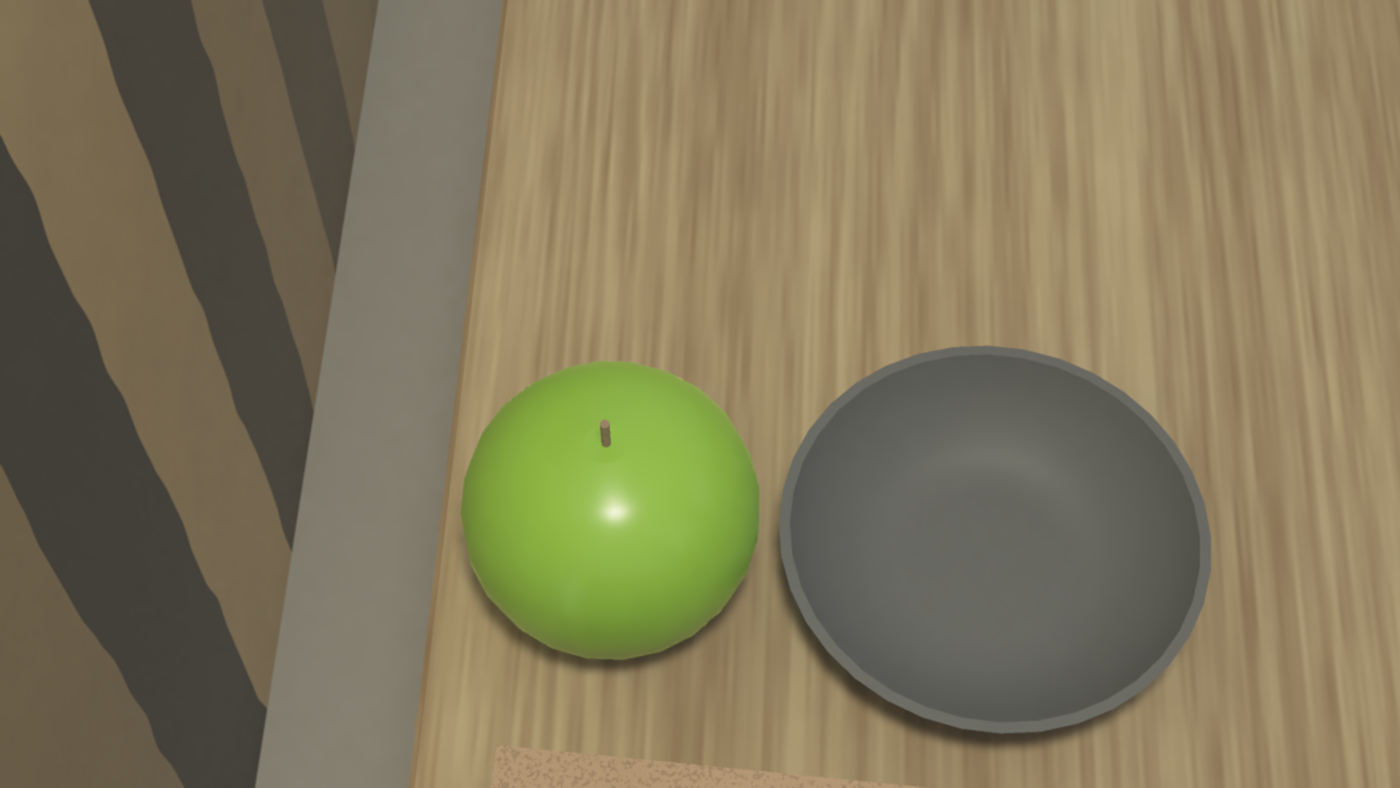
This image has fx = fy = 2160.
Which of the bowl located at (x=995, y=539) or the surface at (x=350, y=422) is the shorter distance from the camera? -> bowl located at (x=995, y=539)
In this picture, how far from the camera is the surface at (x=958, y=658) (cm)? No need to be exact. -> 60
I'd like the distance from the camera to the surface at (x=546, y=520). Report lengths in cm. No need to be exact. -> 55
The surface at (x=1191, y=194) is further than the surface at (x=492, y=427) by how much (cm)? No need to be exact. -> 11
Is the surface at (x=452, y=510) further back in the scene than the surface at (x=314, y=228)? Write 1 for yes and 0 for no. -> 0
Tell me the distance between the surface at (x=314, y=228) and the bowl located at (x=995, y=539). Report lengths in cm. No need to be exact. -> 88
